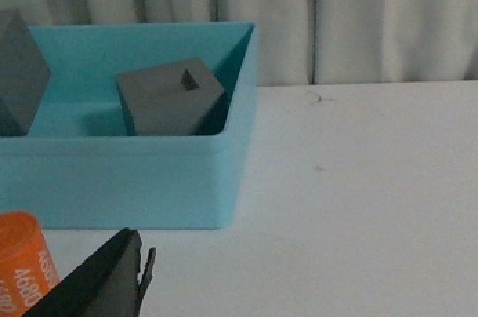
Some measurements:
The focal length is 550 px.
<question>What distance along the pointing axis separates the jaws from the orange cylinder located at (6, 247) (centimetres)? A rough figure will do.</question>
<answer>Looks like 19 cm.</answer>
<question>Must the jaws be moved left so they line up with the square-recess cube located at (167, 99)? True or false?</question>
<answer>true</answer>
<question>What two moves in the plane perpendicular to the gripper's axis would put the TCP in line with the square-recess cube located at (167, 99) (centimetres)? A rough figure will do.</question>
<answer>It's 13 cm to the left and 18 cm down in the gripper's frame.</answer>
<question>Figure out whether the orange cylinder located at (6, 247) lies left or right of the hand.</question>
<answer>Looks like left.</answer>
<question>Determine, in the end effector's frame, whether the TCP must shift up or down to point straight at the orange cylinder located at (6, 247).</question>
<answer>In the end effector's frame, pointing straight at the orange cylinder located at (6, 247) requires the gripper to move down.</answer>
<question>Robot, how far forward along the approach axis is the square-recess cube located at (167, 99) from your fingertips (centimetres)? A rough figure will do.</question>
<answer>Roughly 37 cm ahead of the tips.</answer>
